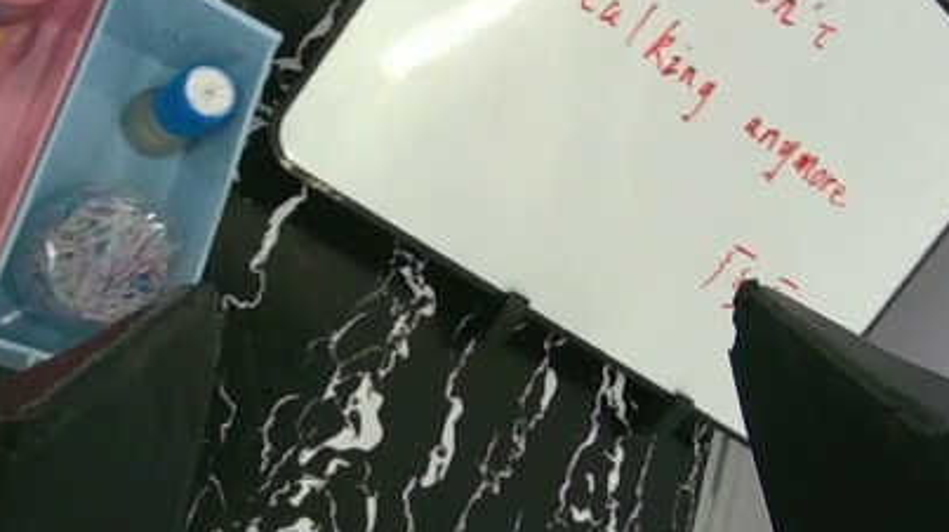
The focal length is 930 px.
Give me the width of the blue-capped bottle, please. I need it in cm. Answer in JSON.
=> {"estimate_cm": 3}
Camera distance of the light blue bin at pixel (x=163, y=24)? I need it in cm. Answer in JSON.
=> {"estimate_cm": 43}
Please tell me the depth of the blue-capped bottle as seen from the camera. I need it in cm. Answer in JSON.
=> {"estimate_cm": 41}
